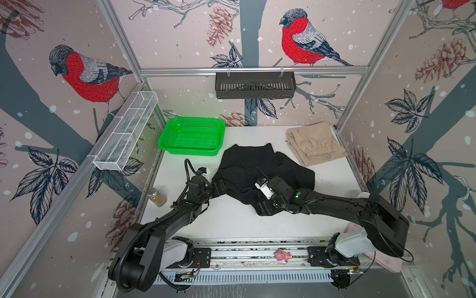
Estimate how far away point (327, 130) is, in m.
1.14
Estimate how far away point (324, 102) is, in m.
1.13
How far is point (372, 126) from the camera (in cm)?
92.8
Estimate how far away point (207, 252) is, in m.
0.75
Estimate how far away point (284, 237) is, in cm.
80.8
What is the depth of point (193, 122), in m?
1.17
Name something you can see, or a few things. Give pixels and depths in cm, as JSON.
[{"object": "aluminium base rail", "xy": [278, 261], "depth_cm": 73.7}, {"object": "pink toy figure", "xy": [280, 255], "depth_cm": 72.4}]
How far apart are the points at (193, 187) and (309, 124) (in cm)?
87.8
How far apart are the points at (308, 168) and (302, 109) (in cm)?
39.8
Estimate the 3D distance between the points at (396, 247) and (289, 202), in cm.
29.6
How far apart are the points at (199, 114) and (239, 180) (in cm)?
54.0
